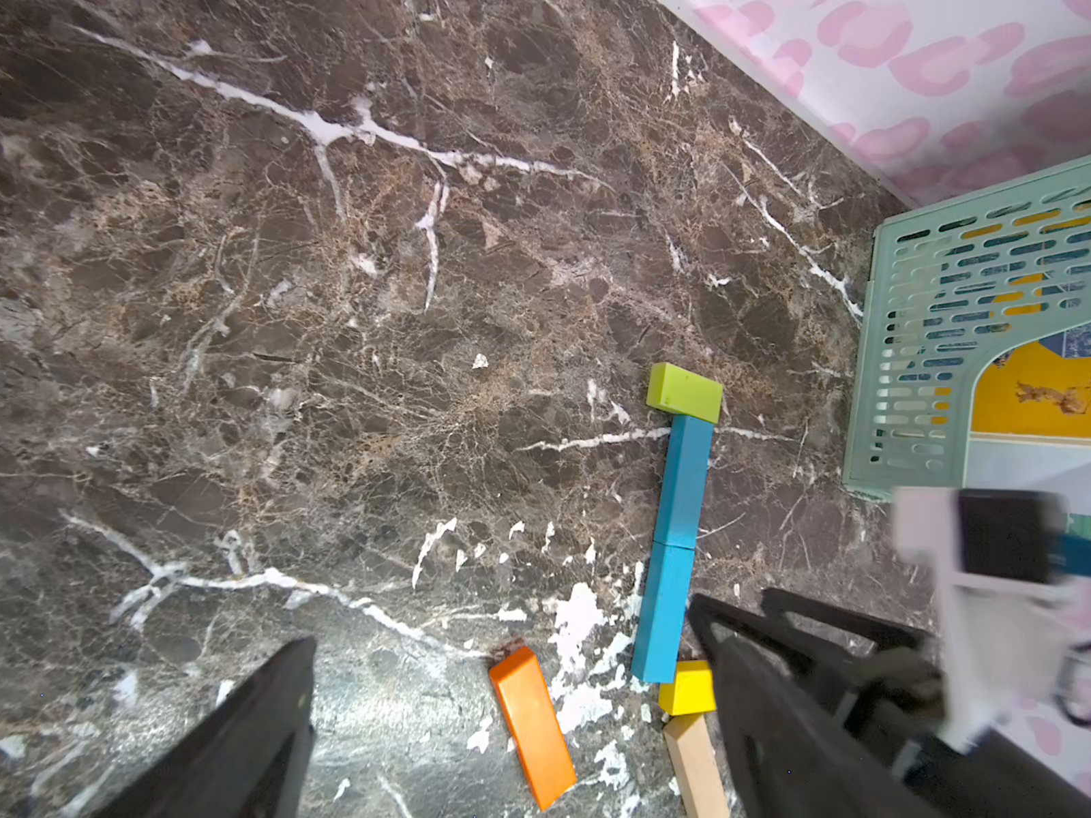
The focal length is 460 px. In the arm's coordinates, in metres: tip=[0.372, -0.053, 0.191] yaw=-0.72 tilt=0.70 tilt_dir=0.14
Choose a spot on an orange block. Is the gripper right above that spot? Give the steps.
Orange block: pixel (515, 677)
Where the gripper would land: (361, 519)
Error right in the picture ~ 0.090 m
Error up in the picture ~ -0.097 m
Picture right, in the arm's axes = (cos(yaw), sin(yaw)) = (cos(-0.72), sin(-0.72)) = (0.752, -0.659)
Picture up, in the arm's axes = (-sin(yaw), cos(yaw)) = (0.659, 0.752)
Move = error right * picture right + error up * picture up = 0.090 * (0.752, -0.659) + (-0.097) * (0.659, 0.752) = (0.004, -0.132) m
Goal = tip + move = (0.372, -0.053) + (0.004, -0.132) = (0.376, -0.185) m
Length of the move = sqrt(0.004**2 + (-0.132)**2) = 0.132 m
Lined up (within 0.02 m)? 0.132 >= 0.02, so no
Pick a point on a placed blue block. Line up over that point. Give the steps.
Placed blue block: pixel (670, 560)
Where the gripper would land: (361, 519)
Error right in the picture ~ 0.211 m
Error up in the picture ~ -0.044 m
Picture right, in the arm's axes = (cos(yaw), sin(yaw)) = (cos(-0.72), sin(-0.72)) = (0.752, -0.659)
Picture up, in the arm's axes = (-sin(yaw), cos(yaw)) = (0.659, 0.752)
Move = error right * picture right + error up * picture up = 0.211 * (0.752, -0.659) + (-0.044) * (0.659, 0.752) = (0.130, -0.172) m
Goal = tip + move = (0.372, -0.053) + (0.130, -0.172) = (0.502, -0.225) m
Length of the move = sqrt(0.130**2 + (-0.172)**2) = 0.216 m
Lined up before the move (within 0.02 m)? 0.216 >= 0.02, so no
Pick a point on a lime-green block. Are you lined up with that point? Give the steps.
Lime-green block: pixel (684, 393)
Where the gripper would land: (361, 519)
Error right in the picture ~ 0.223 m
Error up in the picture ~ 0.070 m
Picture right, in the arm's axes = (cos(yaw), sin(yaw)) = (cos(-0.72), sin(-0.72)) = (0.752, -0.659)
Picture up, in the arm's axes = (-sin(yaw), cos(yaw)) = (0.659, 0.752)
Move = error right * picture right + error up * picture up = 0.223 * (0.752, -0.659) + 0.070 * (0.659, 0.752) = (0.214, -0.094) m
Goal = tip + move = (0.372, -0.053) + (0.214, -0.094) = (0.586, -0.147) m
Length of the move = sqrt(0.214**2 + (-0.094)**2) = 0.234 m
Lined up (within 0.02 m)? 0.234 >= 0.02, so no
